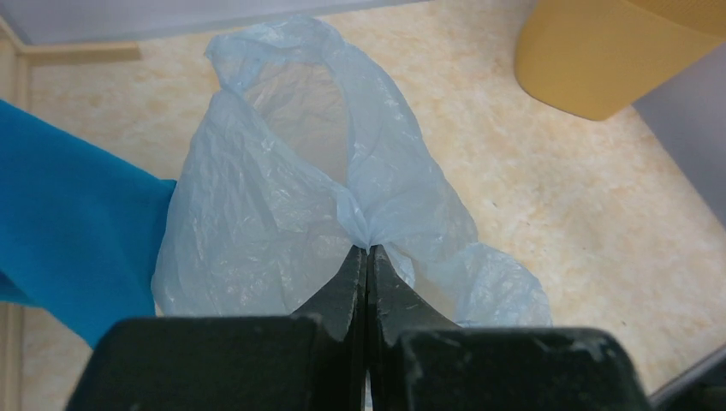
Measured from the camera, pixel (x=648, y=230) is 57 cm away.
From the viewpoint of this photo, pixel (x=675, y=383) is 48 cm away.
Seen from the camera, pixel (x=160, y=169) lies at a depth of 46 cm.
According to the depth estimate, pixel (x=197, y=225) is 18 cm from the camera.
